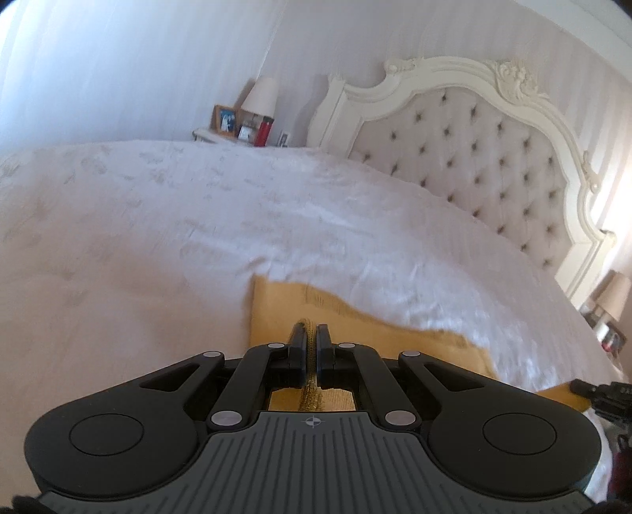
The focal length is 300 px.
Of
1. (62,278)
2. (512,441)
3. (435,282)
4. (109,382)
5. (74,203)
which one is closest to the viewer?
(512,441)

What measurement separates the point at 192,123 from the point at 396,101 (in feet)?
3.546

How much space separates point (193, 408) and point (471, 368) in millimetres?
445

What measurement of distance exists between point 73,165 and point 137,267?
0.296 m

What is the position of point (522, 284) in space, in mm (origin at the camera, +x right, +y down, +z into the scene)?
(755, 78, 863)

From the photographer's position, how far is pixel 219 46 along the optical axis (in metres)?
1.193

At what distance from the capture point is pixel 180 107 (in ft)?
4.095

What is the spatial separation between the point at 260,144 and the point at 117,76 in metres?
0.819

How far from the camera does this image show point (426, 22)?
106.5 cm

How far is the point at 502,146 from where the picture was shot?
1102 mm

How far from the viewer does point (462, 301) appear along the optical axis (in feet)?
2.056

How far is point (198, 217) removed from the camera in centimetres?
45.0

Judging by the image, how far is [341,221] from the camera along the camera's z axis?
2.400ft

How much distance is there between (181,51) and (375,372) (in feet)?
5.100

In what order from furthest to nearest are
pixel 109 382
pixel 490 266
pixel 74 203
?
pixel 490 266, pixel 74 203, pixel 109 382

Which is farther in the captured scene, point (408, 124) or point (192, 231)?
point (408, 124)

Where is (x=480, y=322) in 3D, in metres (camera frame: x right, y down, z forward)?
(0.374, 0.132, 0.571)

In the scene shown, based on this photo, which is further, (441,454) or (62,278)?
(62,278)

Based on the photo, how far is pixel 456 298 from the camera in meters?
0.625

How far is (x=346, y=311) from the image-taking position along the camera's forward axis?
0.410 meters

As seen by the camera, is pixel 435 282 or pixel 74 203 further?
pixel 435 282

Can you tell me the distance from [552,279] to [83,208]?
165.8cm

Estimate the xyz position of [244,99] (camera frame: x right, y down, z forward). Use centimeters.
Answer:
(-41.4, -98.5, 154.2)
